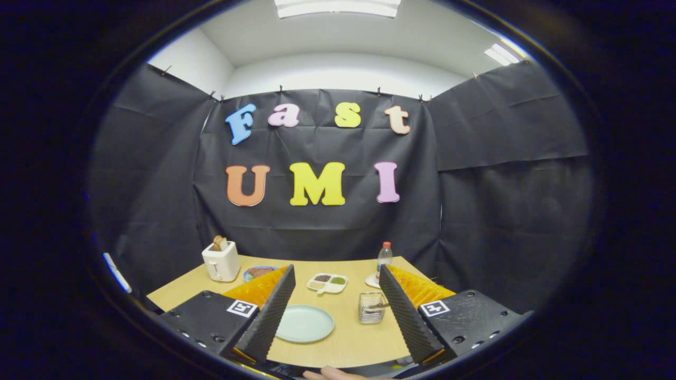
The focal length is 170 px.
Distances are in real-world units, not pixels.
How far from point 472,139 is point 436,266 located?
103.6 cm

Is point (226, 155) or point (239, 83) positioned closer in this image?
point (226, 155)

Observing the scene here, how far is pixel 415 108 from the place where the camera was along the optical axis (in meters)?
1.19

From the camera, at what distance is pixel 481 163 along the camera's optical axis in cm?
75.1

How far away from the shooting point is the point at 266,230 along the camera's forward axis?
3.210 feet

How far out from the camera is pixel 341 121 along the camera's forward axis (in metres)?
1.11

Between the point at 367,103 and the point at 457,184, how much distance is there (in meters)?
0.96

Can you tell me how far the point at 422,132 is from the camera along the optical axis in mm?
1153

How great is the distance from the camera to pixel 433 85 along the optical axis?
4.046 ft

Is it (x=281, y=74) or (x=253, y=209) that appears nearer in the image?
(x=253, y=209)

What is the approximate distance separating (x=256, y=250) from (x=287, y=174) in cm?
60.8

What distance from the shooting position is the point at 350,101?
1131mm

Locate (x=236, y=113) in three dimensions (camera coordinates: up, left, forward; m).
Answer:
(0.737, 0.840, 0.999)

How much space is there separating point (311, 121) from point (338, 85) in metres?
0.49

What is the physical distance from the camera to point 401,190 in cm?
111.4

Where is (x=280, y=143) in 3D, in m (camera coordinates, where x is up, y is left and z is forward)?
(0.385, 0.417, 1.036)
